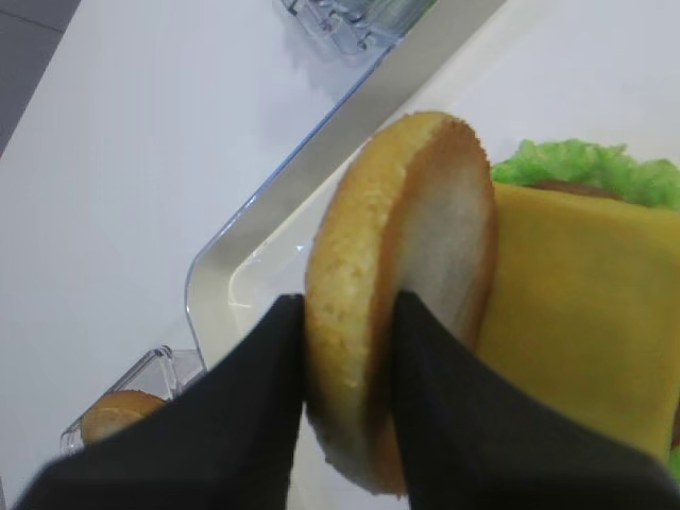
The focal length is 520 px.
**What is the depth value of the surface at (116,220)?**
Approx. 16.7 inches.

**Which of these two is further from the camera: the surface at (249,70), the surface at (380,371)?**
The surface at (249,70).

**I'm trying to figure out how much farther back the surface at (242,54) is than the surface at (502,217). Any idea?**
Approx. 6.5 inches.

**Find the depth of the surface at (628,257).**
Approx. 5.7 inches.

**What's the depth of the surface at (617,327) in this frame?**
Approx. 5.7 inches.

